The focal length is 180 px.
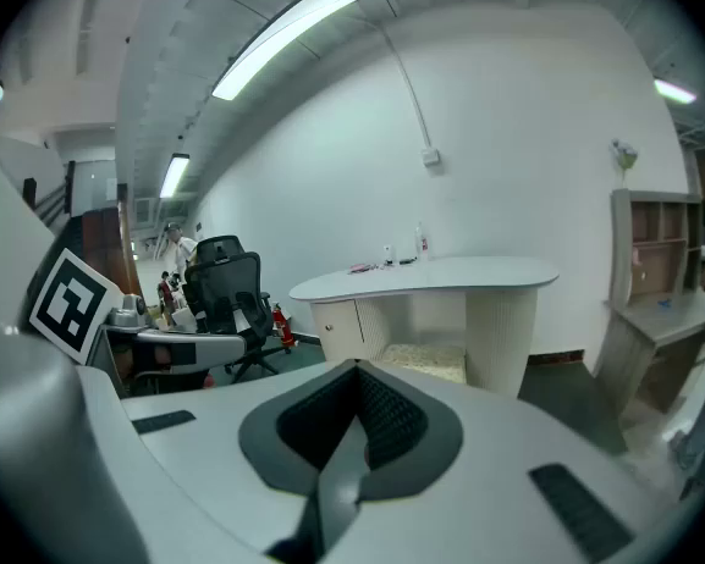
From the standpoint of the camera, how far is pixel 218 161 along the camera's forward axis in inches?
72.81

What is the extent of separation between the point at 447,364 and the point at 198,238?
12.451 ft

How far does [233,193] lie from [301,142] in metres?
1.129

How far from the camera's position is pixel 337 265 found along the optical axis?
131.0 centimetres

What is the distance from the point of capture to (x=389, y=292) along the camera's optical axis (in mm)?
649

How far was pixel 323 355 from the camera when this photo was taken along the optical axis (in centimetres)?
155.7

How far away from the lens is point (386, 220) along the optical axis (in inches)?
41.21

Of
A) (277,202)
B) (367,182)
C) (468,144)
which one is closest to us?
(468,144)

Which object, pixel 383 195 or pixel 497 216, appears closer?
pixel 497 216

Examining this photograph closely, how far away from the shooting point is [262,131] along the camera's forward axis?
1348 mm

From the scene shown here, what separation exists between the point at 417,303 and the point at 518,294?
2.091ft

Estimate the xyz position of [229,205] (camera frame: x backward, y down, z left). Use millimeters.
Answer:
(-1881, -904, 1488)

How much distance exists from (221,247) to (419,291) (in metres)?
1.156

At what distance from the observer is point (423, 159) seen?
82.3cm

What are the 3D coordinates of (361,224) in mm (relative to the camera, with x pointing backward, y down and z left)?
(-1132, -368, -54)

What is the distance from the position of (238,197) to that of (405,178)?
5.851 feet

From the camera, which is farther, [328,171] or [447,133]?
[328,171]

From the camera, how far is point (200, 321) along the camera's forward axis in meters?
1.122

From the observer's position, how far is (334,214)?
1212 millimetres

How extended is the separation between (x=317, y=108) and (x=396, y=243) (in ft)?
3.874

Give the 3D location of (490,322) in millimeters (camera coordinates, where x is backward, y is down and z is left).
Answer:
(-561, 151, -492)

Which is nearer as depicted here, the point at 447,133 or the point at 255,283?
the point at 447,133

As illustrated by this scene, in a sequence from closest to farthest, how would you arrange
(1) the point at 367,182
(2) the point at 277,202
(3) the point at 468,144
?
(3) the point at 468,144, (1) the point at 367,182, (2) the point at 277,202
